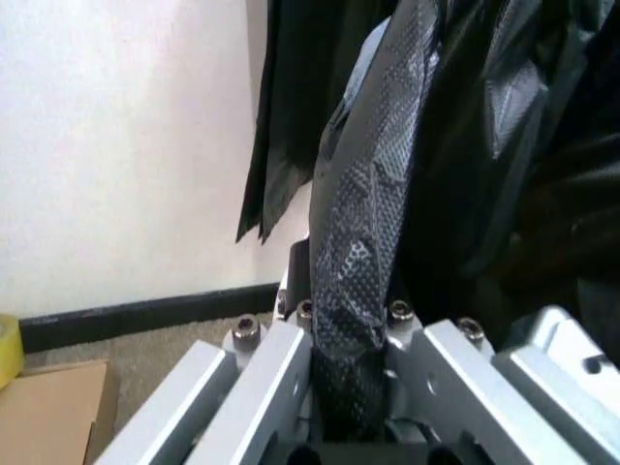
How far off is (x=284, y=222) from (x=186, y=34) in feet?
0.803

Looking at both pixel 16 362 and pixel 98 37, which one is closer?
pixel 98 37

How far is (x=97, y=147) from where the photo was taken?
1.255ft

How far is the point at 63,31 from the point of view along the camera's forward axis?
323 millimetres

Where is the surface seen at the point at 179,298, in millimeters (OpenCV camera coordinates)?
(-216, 80, 527)

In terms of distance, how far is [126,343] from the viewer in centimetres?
51.5

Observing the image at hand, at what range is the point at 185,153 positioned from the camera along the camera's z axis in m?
0.415

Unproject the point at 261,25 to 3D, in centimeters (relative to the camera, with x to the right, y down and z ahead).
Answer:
(-5.6, -18.7, 37.1)

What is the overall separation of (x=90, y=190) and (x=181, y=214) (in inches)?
4.46

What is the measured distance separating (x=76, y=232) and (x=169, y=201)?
0.415 feet

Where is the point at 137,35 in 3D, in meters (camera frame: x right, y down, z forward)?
(-0.188, -0.165, 0.341)

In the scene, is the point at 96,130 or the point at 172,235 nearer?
the point at 96,130

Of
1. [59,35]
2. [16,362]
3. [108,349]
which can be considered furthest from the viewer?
[108,349]

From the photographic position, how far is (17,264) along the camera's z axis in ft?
1.389

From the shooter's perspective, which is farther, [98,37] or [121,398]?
[121,398]

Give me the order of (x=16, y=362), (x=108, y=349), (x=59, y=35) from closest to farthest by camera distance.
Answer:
(x=59, y=35) < (x=16, y=362) < (x=108, y=349)

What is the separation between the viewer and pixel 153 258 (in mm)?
476

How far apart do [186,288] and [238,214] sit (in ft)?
0.451

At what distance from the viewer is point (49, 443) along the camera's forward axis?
36.4cm

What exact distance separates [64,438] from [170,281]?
19.6 centimetres

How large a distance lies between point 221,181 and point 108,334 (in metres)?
0.279

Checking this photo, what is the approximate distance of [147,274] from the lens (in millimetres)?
488

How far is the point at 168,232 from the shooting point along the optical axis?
462 millimetres
